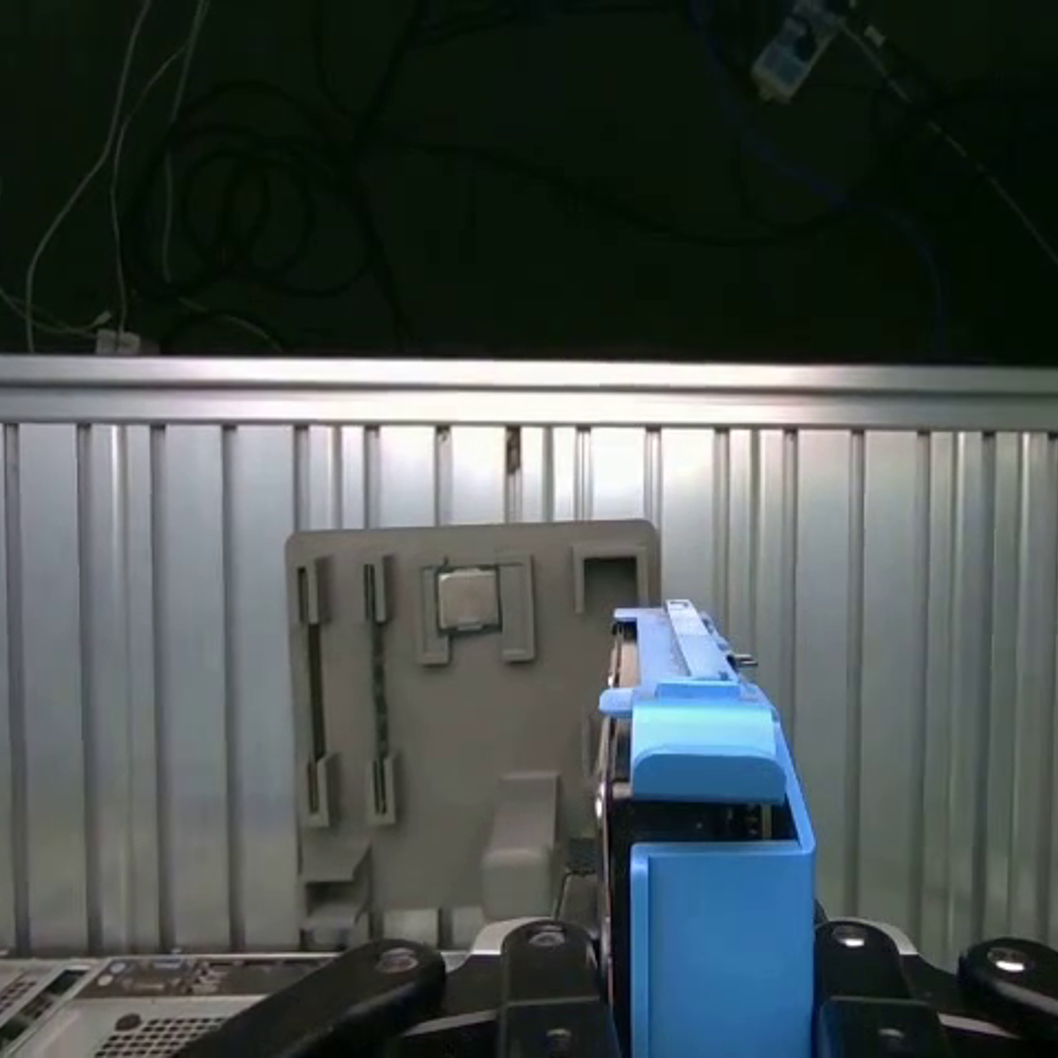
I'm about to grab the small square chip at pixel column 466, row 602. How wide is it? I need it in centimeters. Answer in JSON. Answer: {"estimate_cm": 3.2}
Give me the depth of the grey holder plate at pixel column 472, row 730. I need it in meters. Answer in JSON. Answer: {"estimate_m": 0.494}
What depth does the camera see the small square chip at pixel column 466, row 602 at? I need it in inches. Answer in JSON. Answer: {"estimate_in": 19.0}
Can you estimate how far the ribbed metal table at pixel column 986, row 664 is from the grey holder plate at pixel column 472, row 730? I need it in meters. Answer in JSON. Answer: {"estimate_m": 0.305}
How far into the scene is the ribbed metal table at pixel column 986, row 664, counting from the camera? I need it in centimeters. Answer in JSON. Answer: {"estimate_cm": 51.9}
